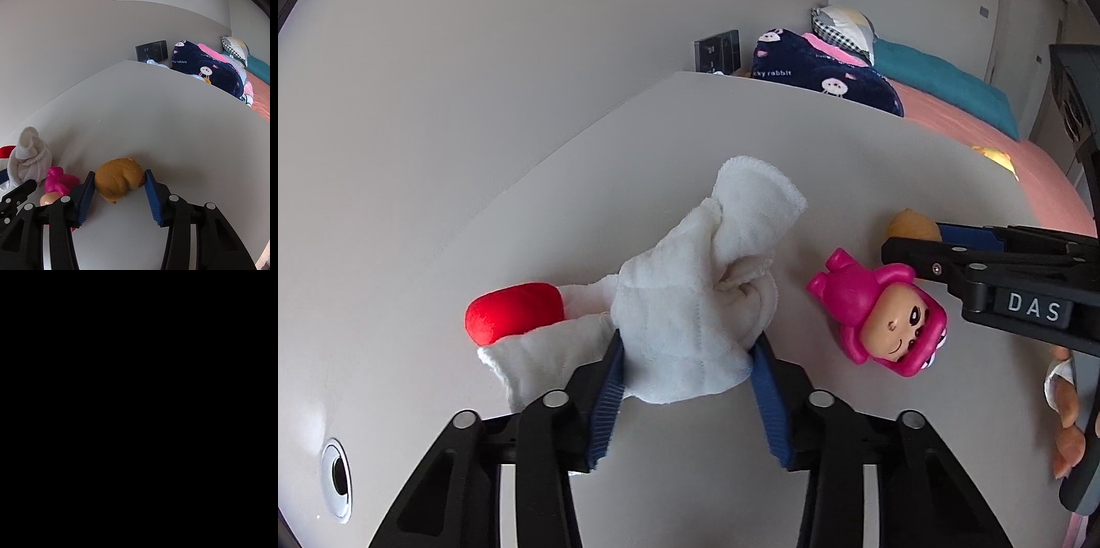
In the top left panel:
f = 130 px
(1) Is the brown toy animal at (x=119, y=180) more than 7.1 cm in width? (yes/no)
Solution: No
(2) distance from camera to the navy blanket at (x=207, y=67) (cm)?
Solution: Around 29.6 cm.
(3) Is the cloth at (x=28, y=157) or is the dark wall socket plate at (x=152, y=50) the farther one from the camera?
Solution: It would be the dark wall socket plate.
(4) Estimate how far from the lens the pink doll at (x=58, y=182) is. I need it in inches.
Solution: About 4.2 in.
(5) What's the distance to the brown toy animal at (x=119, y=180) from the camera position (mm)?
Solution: Depth: 103 mm.
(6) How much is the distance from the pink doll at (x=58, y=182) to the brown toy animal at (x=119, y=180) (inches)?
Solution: 2.3 in or so.
